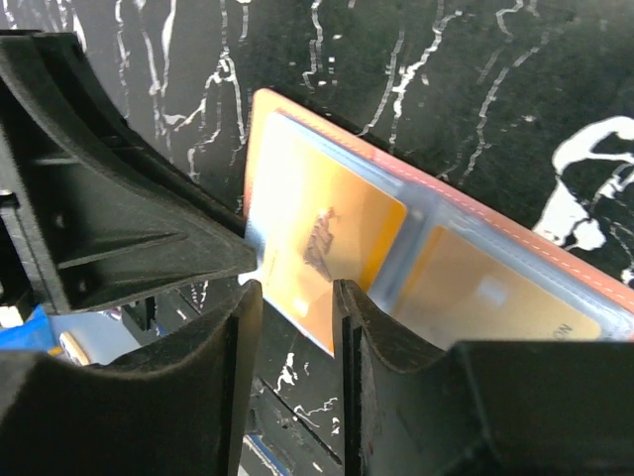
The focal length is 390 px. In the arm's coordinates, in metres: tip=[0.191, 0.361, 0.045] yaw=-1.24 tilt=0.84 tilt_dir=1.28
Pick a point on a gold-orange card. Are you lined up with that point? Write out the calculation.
Gold-orange card: at (317, 239)
Spot straight below the gripper: (326, 269)
Error right in the picture ≈ -0.005 m
Error up in the picture ≈ 0.011 m
Picture right, in the arm's axes = (cos(yaw), sin(yaw)) = (cos(-1.24), sin(-1.24)) = (0.325, -0.946)
Picture up, in the arm's axes = (-sin(yaw), cos(yaw)) = (0.946, 0.325)
Move = error right × picture right + error up × picture up = -0.005 × (0.325, -0.946) + 0.011 × (0.946, 0.325) = (0.009, 0.008) m
Goal = tip + move = (0.191, 0.361) + (0.009, 0.008) = (0.200, 0.369) m
Length of the move = √(0.009² + 0.008²) = 0.012 m
Lined up (within 0.02 m)? 0.012 < 0.02, so yes
